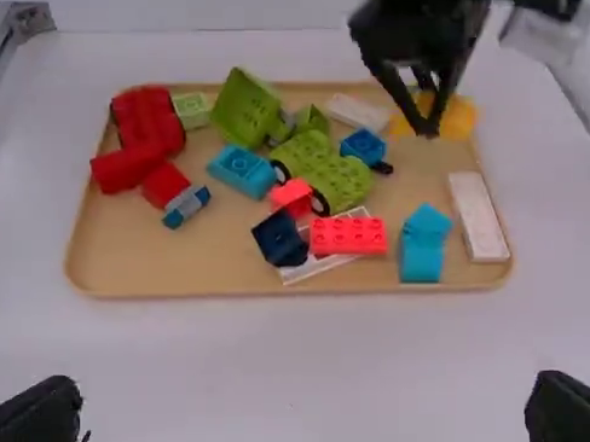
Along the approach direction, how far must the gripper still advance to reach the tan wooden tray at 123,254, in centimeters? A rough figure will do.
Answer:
28 cm
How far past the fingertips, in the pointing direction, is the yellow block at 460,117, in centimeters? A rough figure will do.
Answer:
28 cm
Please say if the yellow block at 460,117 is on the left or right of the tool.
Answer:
Right
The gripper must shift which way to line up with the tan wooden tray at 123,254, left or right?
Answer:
Left
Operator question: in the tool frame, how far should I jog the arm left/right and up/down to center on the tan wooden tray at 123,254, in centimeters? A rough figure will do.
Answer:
16 cm to the left and 13 cm down
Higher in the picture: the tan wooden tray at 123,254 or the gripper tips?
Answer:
The tan wooden tray at 123,254
